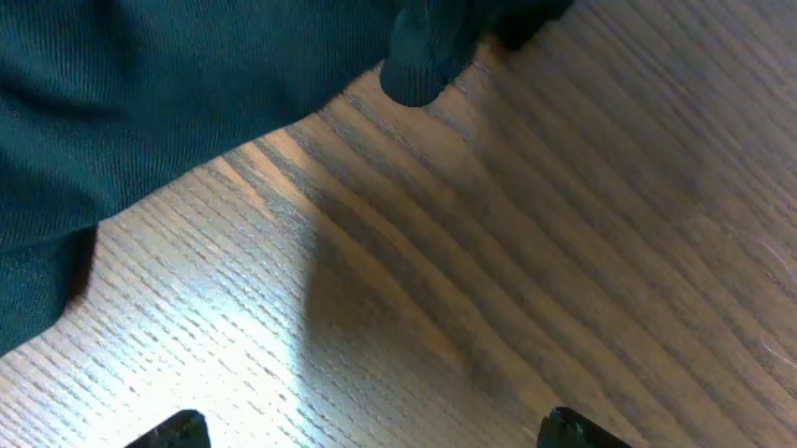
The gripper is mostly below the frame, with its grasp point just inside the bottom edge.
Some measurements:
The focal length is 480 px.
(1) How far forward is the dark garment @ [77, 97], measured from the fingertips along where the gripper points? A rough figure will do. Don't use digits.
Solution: six centimetres
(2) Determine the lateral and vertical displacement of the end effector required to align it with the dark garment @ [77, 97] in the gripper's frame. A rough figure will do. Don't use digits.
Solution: left: eight centimetres and up: six centimetres
